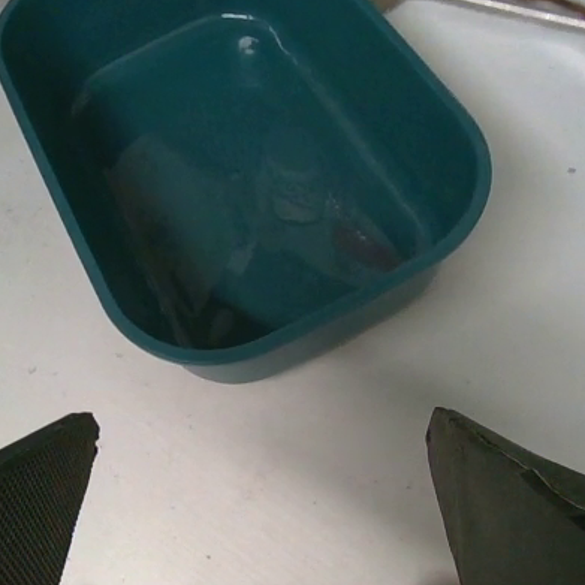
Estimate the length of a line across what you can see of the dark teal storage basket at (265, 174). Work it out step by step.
True size ≈ 16.0 cm
Opposite edges: (65, 221), (419, 59)
Size in the image = √((419 - 65)² + (221 - 59)²) = 389 px
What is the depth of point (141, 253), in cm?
30.2
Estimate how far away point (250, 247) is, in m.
0.295
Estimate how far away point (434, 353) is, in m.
0.266
